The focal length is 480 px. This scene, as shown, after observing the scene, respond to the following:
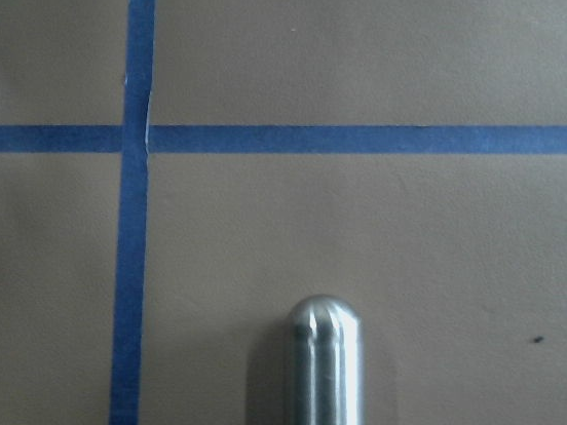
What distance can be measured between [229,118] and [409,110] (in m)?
0.062

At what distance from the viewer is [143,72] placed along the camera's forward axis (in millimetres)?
169

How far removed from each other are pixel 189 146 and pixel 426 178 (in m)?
0.082

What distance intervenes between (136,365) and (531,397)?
130mm

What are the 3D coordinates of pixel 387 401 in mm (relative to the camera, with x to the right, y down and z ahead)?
(34, 62, 154)

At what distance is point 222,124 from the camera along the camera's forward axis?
6.54 inches

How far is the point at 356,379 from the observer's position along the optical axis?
0.143m

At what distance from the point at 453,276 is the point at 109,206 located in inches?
4.66

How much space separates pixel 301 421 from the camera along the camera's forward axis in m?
0.139

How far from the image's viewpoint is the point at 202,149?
0.165m

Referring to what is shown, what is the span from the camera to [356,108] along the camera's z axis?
0.165 meters

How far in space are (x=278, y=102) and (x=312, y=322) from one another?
76 mm

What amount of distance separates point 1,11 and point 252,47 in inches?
3.61

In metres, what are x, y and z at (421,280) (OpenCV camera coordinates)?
(0.046, 0.023, 0.157)

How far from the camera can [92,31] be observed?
172mm

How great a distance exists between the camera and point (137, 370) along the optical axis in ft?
0.518

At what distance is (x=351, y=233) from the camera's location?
16.0 centimetres

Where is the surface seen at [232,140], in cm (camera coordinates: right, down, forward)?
(-1.7, -2.5, 16.5)
